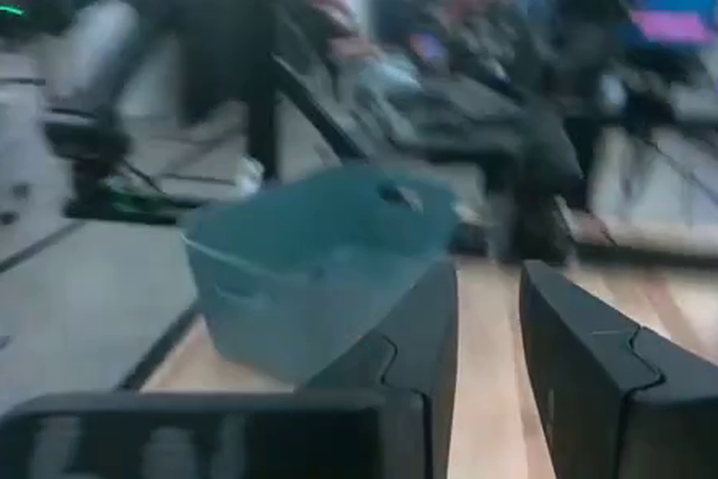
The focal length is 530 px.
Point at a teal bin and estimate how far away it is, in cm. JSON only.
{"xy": [311, 253], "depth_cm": 63.5}
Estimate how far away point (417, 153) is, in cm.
104.6
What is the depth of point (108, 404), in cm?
3.5
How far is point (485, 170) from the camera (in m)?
1.026
